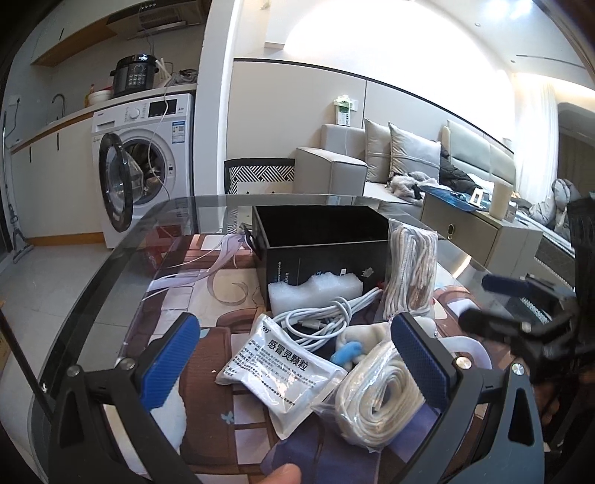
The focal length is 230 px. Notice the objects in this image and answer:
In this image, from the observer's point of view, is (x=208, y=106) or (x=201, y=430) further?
(x=208, y=106)

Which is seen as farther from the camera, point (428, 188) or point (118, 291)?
point (428, 188)

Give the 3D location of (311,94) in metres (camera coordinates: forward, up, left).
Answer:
(1.426, 1.137, -0.110)

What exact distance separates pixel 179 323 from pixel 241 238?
29.1 cm

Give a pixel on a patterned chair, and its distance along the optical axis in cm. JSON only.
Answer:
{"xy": [260, 175], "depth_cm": 164.0}

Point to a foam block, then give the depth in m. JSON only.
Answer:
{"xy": [316, 294], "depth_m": 0.207}

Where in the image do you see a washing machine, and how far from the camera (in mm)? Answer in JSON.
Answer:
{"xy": [149, 160], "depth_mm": 936}

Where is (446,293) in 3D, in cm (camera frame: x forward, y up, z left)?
(27.3, -6.6, -21.5)

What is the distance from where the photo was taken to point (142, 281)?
0.25 metres

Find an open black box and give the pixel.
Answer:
(320,238)

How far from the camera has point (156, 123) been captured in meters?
0.84

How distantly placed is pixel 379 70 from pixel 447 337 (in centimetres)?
207.5

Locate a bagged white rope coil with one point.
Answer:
(376, 395)

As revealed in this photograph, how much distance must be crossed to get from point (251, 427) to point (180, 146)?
3.822ft

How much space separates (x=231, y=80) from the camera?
1.26 metres

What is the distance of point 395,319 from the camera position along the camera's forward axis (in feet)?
0.35

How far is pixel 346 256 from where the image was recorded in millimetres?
225

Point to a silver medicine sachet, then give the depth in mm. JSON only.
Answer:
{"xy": [283, 372], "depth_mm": 149}

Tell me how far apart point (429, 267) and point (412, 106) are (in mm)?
2077

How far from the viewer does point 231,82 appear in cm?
127.3

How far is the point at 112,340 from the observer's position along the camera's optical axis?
0.519 feet

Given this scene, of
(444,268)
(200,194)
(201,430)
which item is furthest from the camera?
(200,194)

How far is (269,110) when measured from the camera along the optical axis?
1437 mm
